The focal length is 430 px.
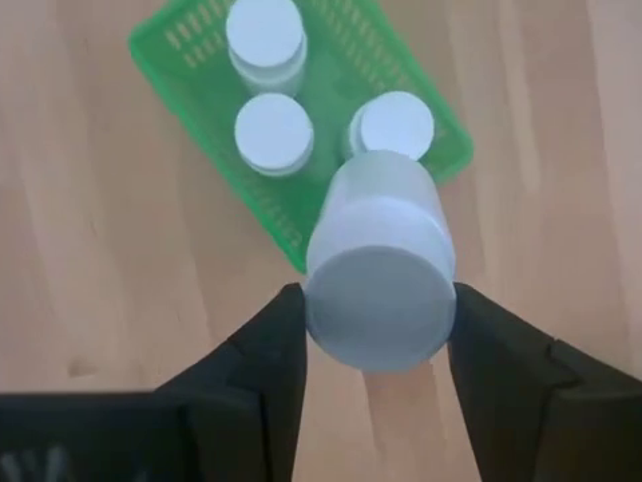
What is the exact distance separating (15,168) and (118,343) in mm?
126

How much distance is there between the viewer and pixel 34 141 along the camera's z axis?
26.5 centimetres

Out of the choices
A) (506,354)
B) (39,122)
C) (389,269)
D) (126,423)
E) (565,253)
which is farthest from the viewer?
(565,253)

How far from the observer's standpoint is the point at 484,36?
27.7cm

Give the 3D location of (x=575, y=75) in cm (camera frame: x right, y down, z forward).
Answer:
(16.8, -10.9, 28.3)

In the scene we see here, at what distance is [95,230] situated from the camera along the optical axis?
27.2 centimetres

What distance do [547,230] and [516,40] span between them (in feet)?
0.414

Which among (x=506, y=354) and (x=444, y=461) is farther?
(x=444, y=461)

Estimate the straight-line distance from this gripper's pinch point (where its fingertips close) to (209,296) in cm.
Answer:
19.0

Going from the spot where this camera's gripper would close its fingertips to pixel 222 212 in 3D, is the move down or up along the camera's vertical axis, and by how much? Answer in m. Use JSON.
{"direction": "up", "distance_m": 0.037}

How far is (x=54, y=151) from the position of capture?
266 millimetres

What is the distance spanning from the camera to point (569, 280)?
0.293 metres

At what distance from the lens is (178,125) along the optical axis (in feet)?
0.885

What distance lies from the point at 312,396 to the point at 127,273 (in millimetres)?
144

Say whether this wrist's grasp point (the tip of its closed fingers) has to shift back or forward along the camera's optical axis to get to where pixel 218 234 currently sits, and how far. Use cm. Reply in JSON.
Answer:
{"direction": "forward", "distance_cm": 16.7}

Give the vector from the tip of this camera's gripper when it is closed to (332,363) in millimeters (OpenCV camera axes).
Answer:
(-3, 63, 179)

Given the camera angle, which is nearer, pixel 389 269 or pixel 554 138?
pixel 389 269

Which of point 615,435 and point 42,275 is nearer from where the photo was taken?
point 615,435

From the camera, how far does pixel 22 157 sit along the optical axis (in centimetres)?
26.5

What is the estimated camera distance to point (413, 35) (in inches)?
10.77

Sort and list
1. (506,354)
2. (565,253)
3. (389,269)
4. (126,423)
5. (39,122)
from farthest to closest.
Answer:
(565,253)
(39,122)
(389,269)
(506,354)
(126,423)

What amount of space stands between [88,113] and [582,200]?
1.064 feet

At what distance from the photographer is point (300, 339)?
9.1 cm

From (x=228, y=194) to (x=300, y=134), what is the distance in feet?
0.308

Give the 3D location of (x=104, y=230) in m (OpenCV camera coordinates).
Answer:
(-0.136, -0.006, 0.272)

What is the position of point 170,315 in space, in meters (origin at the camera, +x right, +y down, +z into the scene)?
(-0.097, 0.048, 0.279)
